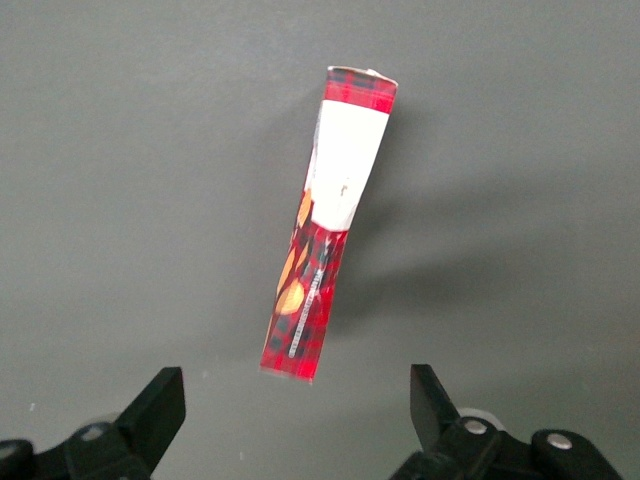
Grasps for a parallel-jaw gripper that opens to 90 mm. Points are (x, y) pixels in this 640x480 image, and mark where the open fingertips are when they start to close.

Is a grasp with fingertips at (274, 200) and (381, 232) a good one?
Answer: Yes

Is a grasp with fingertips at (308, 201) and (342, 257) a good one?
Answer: No

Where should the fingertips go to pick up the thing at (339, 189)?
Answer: [[291, 224], [359, 241]]

